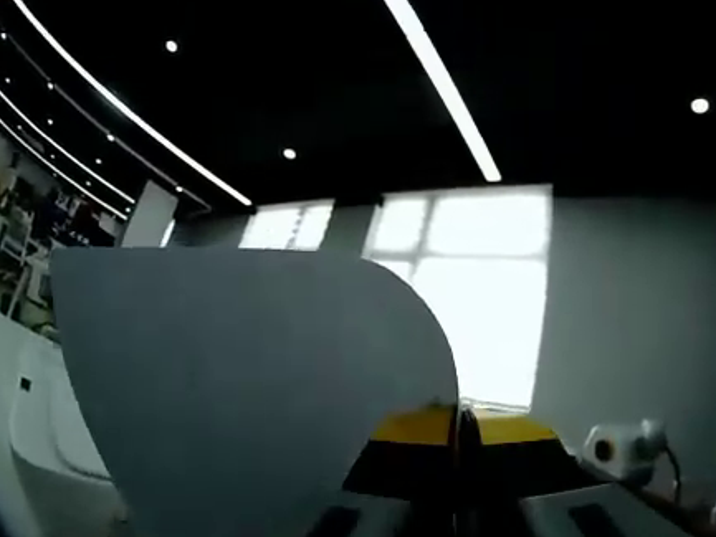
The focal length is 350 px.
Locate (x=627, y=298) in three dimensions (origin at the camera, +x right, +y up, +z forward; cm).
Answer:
(184.3, -24.7, 189.4)

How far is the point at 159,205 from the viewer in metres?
5.26

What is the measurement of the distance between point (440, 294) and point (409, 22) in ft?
6.78

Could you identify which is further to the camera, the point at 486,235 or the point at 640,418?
the point at 486,235

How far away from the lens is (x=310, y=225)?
13.653ft

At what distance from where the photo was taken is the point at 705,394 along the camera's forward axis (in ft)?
4.26

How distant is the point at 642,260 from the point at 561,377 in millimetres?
1066

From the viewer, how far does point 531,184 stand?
2685mm

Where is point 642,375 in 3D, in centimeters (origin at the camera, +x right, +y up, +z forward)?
(179.7, -77.5, 165.1)

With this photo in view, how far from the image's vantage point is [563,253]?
230.6 centimetres

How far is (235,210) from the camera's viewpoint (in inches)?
214.70

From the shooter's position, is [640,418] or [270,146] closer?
[640,418]

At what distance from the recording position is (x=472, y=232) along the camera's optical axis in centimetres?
285.1

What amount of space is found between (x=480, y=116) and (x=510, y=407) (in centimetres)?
218.4

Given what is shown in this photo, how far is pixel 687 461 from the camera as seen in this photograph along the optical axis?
121.9 centimetres

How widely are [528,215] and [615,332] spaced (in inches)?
48.01

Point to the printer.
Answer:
(35, 441)

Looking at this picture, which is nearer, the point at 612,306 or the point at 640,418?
the point at 640,418
